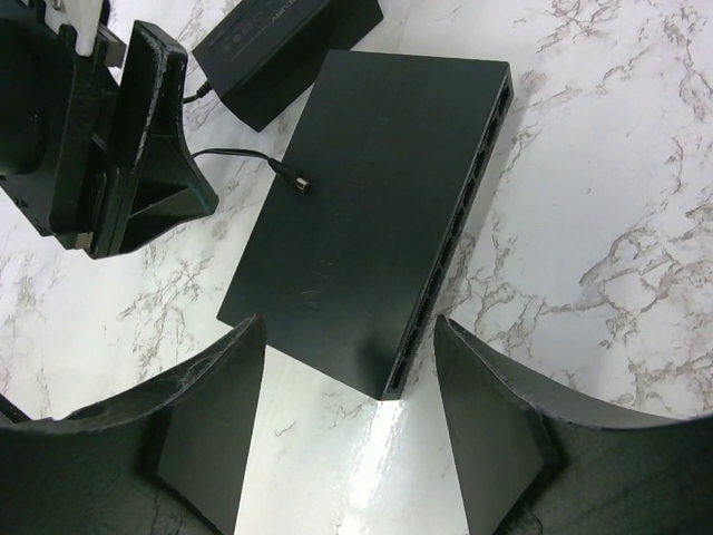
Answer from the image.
(1) Check the distance from my fingertips to the black barrel plug @ (292, 178). Measure in centimeters. A rough figure will do. Digits only.
Solution: 10
